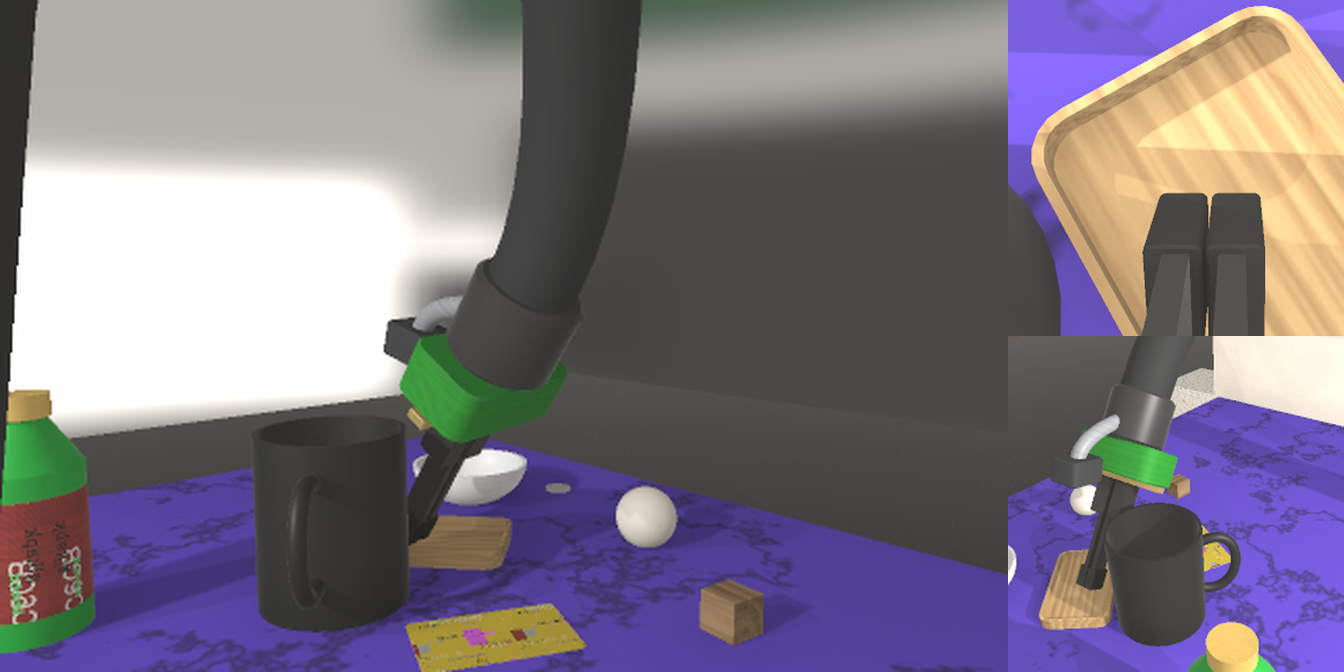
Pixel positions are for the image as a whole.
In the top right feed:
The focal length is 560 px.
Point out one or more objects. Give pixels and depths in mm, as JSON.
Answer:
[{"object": "tray", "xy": [1328, 225], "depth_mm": 128}]

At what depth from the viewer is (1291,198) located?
0.428 ft

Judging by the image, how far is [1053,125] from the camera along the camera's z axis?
129mm

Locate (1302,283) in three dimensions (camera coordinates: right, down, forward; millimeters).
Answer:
(29, 26, 126)

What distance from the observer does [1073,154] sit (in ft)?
0.446

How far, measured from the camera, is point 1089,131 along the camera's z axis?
0.137 metres

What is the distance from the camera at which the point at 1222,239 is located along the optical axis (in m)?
0.095

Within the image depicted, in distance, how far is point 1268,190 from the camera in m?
0.131

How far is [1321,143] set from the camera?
13.3 cm

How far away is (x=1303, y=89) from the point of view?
0.136 m
